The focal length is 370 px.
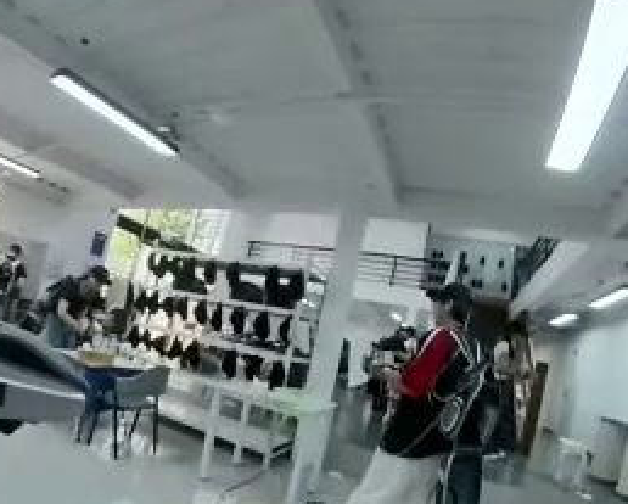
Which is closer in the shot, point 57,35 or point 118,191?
point 57,35

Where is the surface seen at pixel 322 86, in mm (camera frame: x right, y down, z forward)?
(56, -1141, 2494)

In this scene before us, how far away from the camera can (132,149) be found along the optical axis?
377.5 centimetres

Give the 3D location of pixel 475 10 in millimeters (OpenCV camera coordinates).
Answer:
(770, -1203, 1616)

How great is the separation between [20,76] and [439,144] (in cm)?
348.9

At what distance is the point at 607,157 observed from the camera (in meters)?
2.242

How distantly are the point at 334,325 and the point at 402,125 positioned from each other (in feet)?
6.185

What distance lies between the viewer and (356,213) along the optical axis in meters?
3.757

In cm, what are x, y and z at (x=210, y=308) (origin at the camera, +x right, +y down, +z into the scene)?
(-101.3, 53.0, 348.5)

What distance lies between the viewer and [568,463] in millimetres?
2983

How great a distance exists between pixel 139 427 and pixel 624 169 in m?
4.729

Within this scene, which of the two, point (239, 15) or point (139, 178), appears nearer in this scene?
point (239, 15)

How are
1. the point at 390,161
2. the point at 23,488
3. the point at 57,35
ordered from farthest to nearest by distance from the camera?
the point at 390,161
the point at 57,35
the point at 23,488

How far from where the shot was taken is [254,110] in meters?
2.905

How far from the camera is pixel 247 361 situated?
128.41 inches

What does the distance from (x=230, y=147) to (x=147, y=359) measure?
2.363 m

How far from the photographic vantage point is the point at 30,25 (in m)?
2.042

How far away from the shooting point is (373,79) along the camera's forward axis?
7.563 feet

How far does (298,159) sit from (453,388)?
2.616m

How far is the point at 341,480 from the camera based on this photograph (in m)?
2.877

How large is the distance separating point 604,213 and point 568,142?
69.75 inches

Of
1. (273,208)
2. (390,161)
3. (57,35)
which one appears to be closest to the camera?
(57,35)

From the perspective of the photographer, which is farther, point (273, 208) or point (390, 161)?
point (273, 208)
